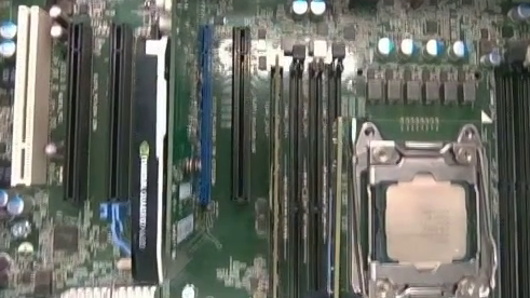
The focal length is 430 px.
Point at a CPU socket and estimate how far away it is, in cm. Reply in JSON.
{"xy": [422, 245], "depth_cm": 22.0}
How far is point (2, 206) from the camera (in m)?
0.203
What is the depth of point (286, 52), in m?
0.221
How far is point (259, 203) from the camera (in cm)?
22.1
